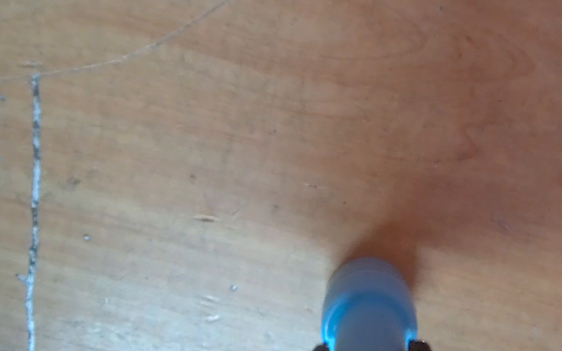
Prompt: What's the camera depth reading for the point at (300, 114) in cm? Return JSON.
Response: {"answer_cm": 11.4}

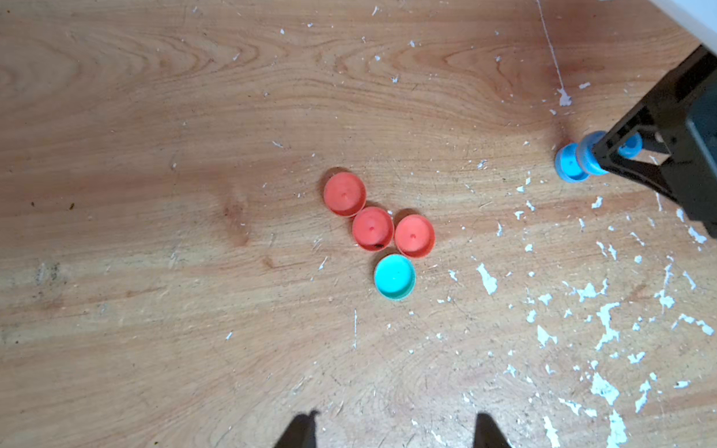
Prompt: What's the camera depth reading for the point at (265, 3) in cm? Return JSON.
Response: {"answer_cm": 25.5}

